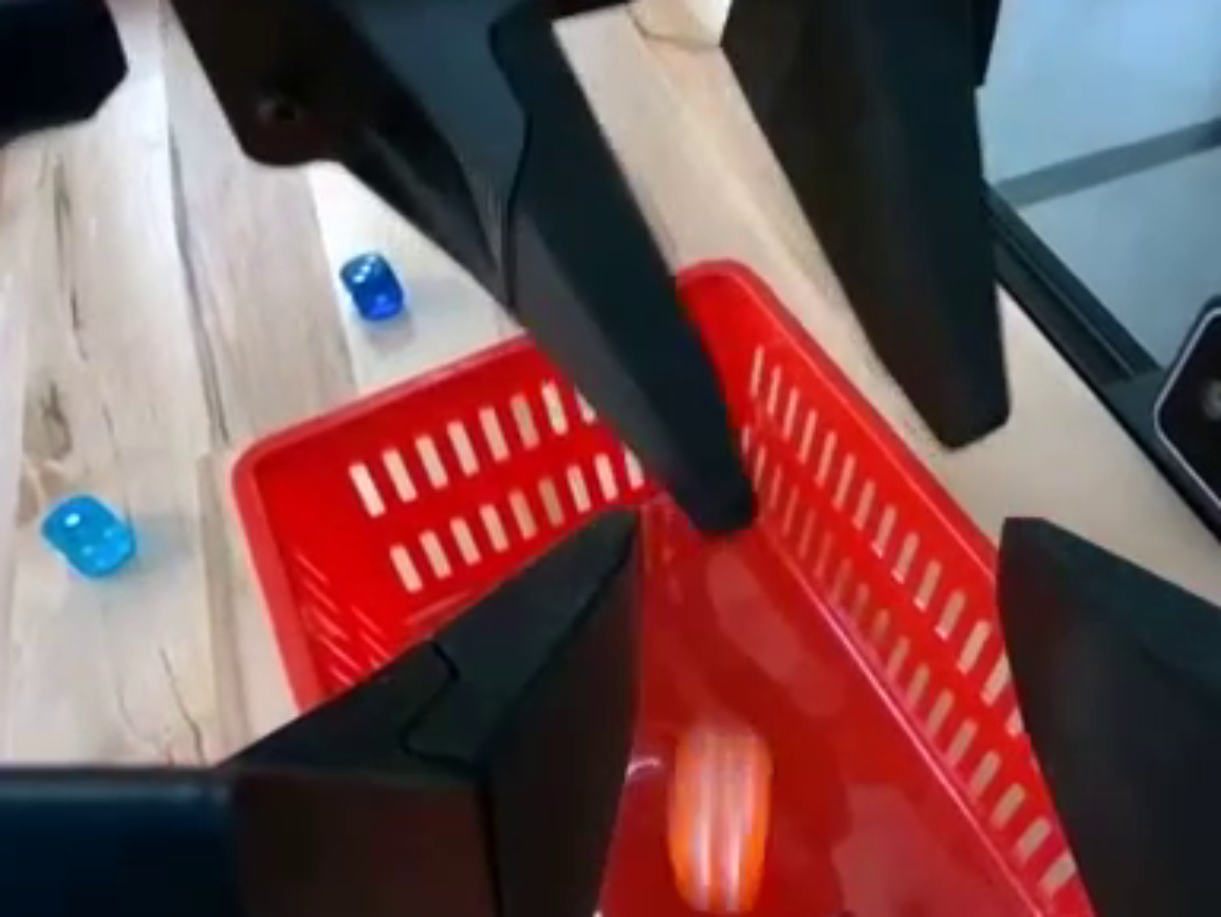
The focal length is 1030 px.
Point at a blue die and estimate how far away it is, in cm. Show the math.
Location: (87, 534)
Opposite edges: (60, 505), (120, 566)
Size in the image = √((120 - 60)² + (566 - 505)²) = 86 px
True size ≈ 2.0 cm
Distance from the camera = focal length × true size / size in the image = 1030 × 2.0 / 86 = 24.0 cm
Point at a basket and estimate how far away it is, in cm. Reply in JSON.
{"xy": [822, 633], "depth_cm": 22.9}
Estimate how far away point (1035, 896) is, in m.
0.189
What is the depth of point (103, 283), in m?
0.318
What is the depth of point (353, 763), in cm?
6.0
